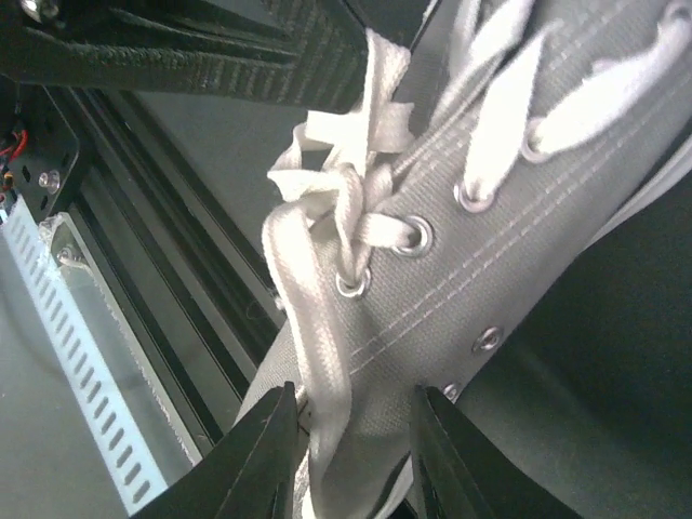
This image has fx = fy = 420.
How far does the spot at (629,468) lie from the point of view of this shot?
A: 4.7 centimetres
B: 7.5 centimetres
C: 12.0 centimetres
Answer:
C
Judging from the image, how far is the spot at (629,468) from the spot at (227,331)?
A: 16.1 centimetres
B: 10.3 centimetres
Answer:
A
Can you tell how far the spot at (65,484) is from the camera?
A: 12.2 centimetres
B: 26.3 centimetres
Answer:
B
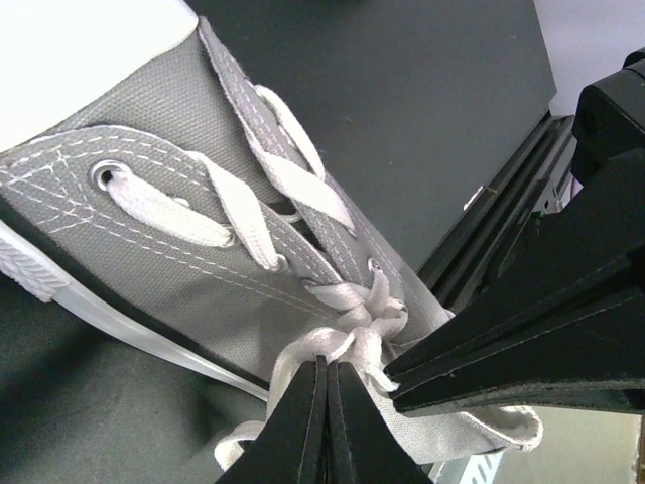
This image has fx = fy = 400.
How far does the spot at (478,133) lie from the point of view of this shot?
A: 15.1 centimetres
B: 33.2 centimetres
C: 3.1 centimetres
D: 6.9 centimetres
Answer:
B
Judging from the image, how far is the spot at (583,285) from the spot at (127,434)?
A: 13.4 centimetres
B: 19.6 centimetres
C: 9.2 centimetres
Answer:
A
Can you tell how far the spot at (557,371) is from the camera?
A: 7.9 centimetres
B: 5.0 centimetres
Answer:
A
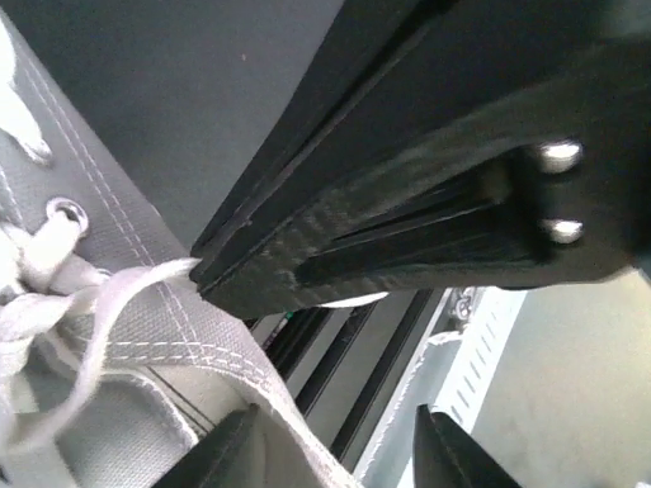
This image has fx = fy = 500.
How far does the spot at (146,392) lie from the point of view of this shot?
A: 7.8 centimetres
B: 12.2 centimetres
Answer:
B
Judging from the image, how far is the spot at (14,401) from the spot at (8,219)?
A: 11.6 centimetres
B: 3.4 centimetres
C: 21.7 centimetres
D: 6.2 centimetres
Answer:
B
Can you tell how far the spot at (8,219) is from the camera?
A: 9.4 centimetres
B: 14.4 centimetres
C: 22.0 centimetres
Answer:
A
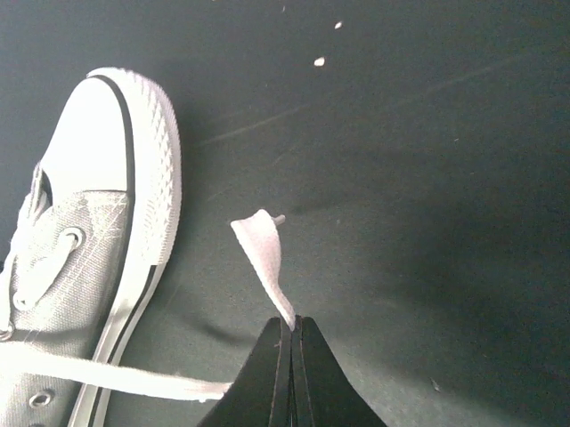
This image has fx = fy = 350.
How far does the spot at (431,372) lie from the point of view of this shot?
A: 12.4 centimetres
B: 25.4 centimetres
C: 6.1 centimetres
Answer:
A
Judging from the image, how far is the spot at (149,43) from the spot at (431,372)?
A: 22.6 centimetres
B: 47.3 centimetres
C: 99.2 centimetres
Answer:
A
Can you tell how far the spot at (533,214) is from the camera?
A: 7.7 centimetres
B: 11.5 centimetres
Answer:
B
